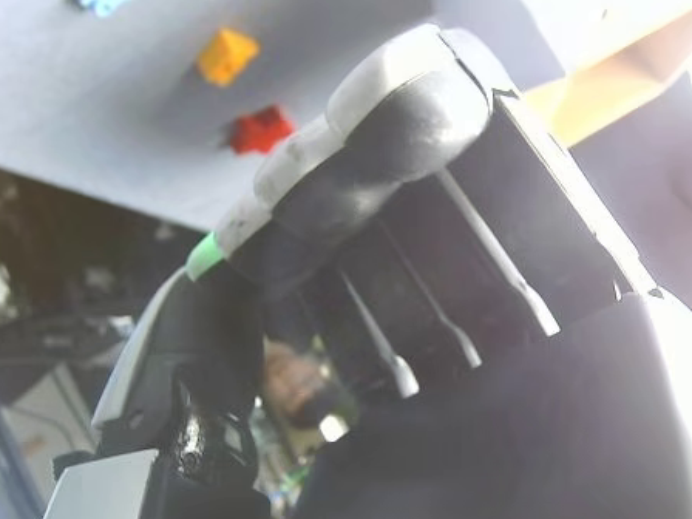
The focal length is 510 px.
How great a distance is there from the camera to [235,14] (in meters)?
0.38

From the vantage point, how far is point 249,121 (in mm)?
496

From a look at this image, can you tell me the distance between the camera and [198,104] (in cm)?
44.6

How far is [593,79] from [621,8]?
195mm

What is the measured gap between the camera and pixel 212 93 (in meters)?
0.44

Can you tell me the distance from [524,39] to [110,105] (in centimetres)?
29.5

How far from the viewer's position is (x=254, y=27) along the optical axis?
15.48 inches

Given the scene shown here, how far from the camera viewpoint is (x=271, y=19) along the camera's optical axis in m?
0.39

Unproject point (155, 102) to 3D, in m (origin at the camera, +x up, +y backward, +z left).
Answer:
(0.119, -0.421, 0.144)

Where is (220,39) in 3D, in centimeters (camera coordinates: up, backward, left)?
(15.4, -38.4, 8.7)

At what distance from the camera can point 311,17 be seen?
16.18 inches

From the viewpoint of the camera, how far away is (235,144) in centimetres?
51.7

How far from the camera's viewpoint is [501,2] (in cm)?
30.8

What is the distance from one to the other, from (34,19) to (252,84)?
0.560ft

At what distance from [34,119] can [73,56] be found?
2.48 inches

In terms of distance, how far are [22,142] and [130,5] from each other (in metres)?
0.14

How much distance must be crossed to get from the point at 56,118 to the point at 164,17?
0.360 feet

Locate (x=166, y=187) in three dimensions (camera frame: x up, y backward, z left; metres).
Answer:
(0.071, -0.542, 0.177)
